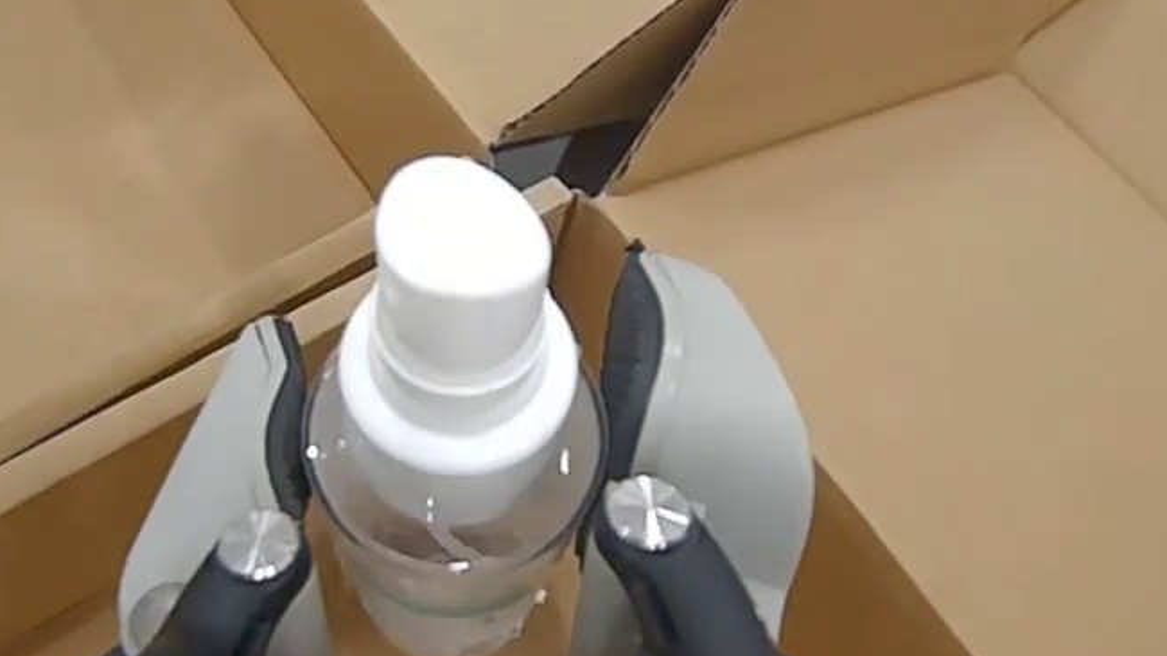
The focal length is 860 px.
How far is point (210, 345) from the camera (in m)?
0.162
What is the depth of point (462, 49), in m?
0.194
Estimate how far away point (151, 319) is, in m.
0.233
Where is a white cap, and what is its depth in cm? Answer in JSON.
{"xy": [462, 356], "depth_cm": 8.6}
